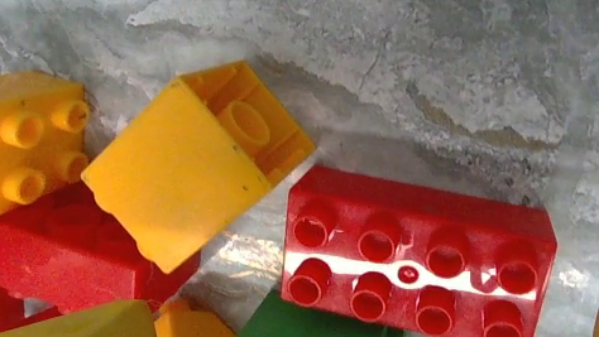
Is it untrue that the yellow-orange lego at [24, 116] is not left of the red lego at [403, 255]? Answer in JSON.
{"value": "yes"}
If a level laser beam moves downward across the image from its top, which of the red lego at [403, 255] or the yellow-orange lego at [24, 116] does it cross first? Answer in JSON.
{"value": "the yellow-orange lego"}
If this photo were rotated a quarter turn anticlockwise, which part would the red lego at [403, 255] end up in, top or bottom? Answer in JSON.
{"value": "top"}
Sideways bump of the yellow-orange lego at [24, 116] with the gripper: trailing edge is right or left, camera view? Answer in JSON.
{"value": "right"}
